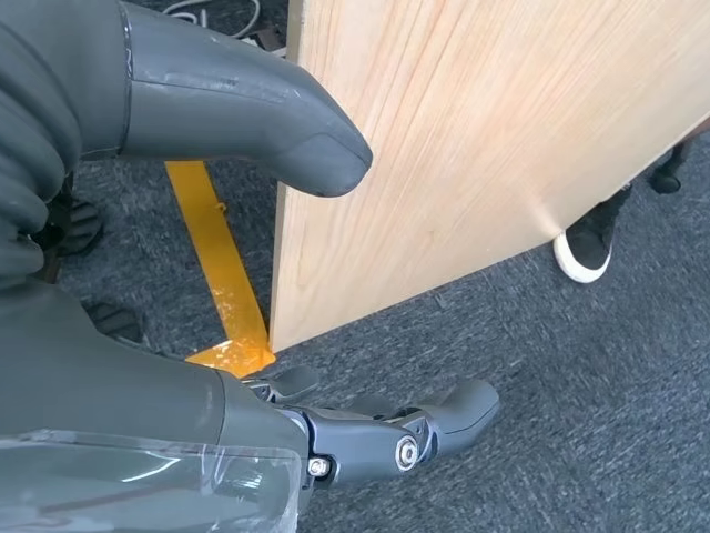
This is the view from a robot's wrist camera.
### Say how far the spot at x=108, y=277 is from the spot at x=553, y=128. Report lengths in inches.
29.8 inches

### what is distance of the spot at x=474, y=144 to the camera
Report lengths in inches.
17.0 inches

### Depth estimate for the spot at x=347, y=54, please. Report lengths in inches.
10.1 inches

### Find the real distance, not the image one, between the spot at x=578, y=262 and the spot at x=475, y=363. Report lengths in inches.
13.4 inches

